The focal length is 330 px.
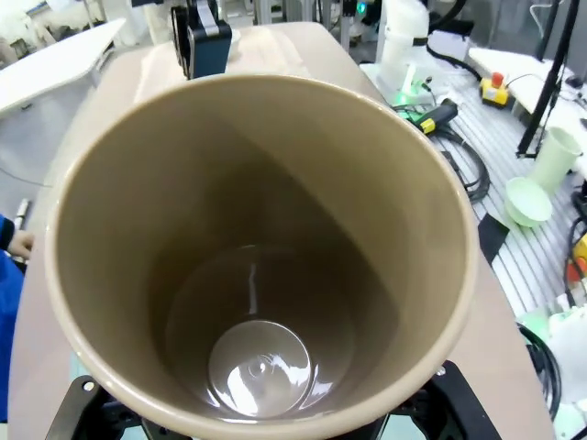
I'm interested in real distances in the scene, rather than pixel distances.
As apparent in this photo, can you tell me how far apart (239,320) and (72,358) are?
0.263m

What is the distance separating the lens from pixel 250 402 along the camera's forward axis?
142 mm

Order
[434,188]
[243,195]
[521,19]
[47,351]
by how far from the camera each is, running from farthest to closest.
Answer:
[521,19]
[47,351]
[243,195]
[434,188]

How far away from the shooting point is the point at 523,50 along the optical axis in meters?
2.562

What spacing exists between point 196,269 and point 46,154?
8.396 ft

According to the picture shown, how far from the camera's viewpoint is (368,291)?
13.1 centimetres

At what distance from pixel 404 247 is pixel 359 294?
4.0 cm

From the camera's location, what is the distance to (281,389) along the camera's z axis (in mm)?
146

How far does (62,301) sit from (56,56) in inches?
55.66

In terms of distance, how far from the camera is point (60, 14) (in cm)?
260.5

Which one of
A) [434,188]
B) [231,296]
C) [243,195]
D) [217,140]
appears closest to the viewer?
[434,188]

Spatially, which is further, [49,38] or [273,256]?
[49,38]

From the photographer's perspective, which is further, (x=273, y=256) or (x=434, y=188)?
(x=273, y=256)

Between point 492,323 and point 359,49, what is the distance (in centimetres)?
294.9

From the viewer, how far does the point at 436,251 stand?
0.088 metres

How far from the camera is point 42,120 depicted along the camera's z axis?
7.512ft

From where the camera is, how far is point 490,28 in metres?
2.665

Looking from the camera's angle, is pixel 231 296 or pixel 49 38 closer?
pixel 231 296

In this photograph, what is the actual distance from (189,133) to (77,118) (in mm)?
2809

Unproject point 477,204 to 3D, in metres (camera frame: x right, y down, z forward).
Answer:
(0.380, -0.044, 0.589)

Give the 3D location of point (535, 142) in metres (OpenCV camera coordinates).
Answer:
(0.687, -0.233, 0.718)

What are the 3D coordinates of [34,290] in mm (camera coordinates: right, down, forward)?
(-330, 83, 342)

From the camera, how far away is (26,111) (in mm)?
2471
